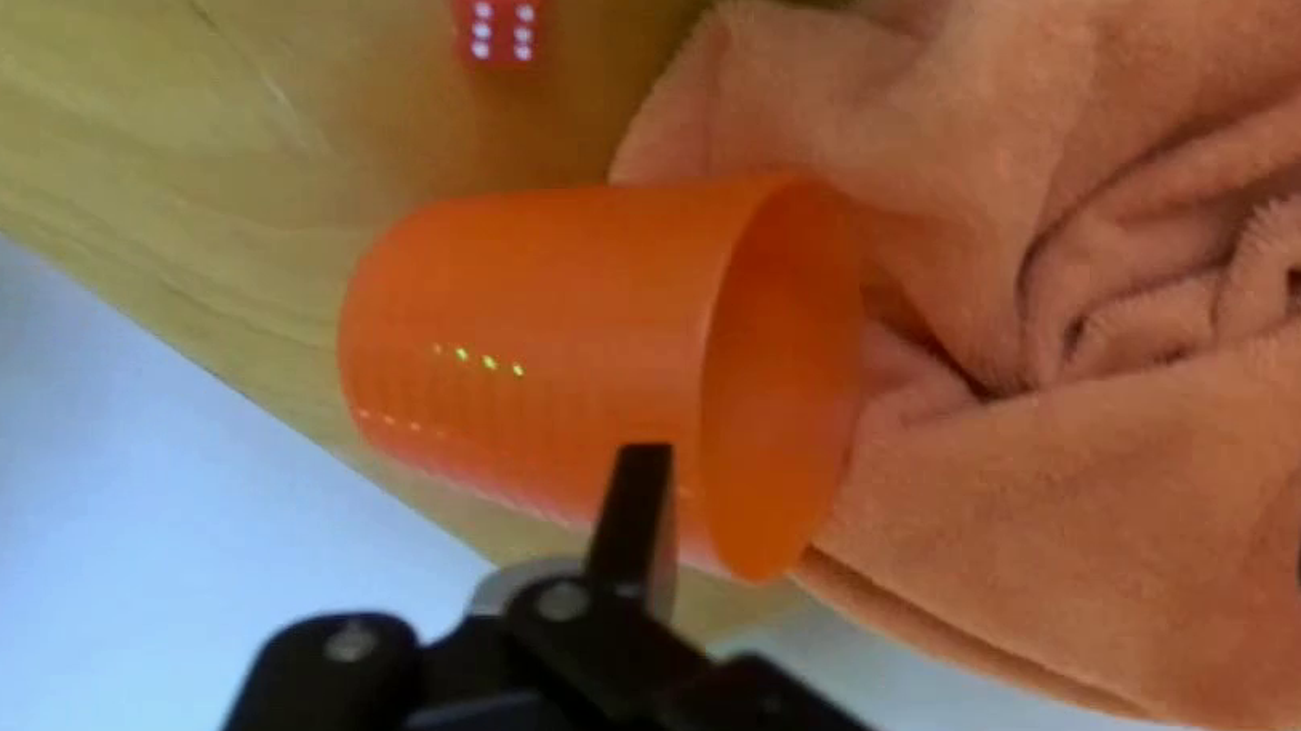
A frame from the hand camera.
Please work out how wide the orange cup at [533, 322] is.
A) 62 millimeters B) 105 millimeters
A) 62 millimeters
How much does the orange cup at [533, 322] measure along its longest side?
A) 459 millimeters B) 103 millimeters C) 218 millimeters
B) 103 millimeters
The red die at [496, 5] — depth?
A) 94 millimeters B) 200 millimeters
B) 200 millimeters
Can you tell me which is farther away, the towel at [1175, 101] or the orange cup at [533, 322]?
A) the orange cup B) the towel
B) the towel
